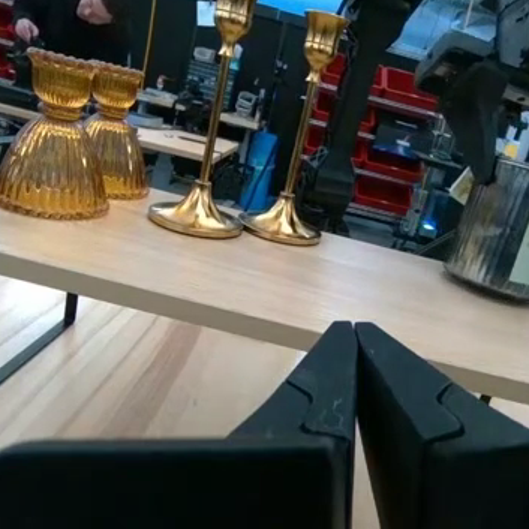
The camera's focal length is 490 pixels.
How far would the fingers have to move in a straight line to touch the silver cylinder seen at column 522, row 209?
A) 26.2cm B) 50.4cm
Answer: A)
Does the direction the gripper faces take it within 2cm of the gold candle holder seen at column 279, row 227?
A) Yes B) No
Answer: B)
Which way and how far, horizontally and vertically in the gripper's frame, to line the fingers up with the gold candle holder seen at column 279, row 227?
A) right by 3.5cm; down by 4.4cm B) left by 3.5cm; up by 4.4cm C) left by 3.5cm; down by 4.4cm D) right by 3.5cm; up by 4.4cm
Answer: C)
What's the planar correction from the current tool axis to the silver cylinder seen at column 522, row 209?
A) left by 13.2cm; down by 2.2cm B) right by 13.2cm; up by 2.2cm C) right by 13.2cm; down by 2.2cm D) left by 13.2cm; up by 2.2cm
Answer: C)
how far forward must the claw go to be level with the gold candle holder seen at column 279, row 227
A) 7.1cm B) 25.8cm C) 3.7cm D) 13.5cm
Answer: B)
